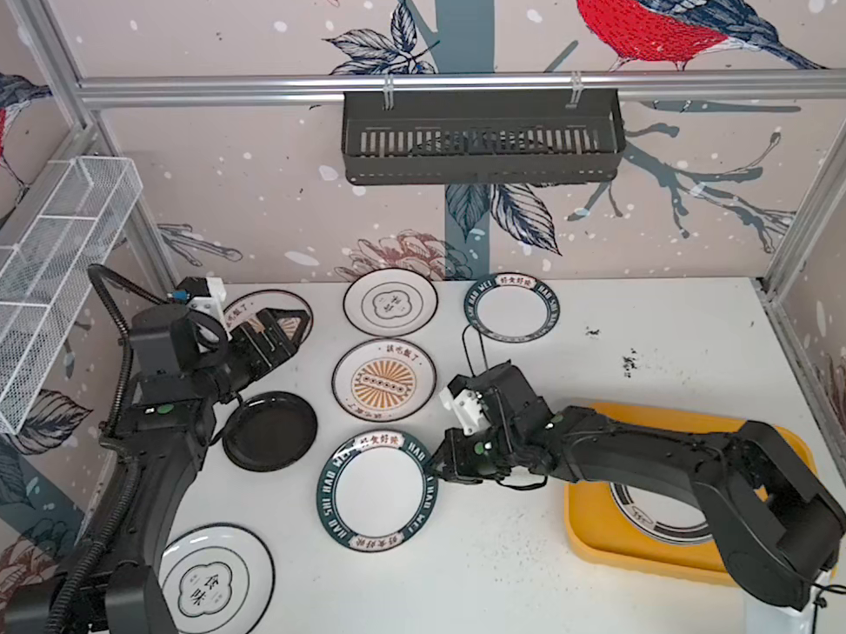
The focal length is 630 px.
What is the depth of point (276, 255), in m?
1.216
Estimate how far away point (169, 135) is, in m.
1.024
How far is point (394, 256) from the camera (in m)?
1.219
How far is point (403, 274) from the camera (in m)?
1.232
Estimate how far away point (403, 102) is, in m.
0.937
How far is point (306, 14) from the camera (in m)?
0.881
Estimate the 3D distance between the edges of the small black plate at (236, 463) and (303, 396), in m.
0.147
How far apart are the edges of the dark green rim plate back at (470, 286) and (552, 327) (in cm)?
17.7
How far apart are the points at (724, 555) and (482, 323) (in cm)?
67.5
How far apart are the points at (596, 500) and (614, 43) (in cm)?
66.5
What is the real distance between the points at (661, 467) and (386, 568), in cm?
45.8
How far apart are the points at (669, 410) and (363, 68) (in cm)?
74.2
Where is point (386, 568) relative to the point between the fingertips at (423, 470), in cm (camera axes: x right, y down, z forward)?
-5.1, 13.0, -2.5
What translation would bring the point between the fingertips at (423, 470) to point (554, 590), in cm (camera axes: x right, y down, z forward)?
17.9, 15.4, -4.2
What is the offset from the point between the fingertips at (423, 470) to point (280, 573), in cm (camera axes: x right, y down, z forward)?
-19.8, 13.7, -2.5
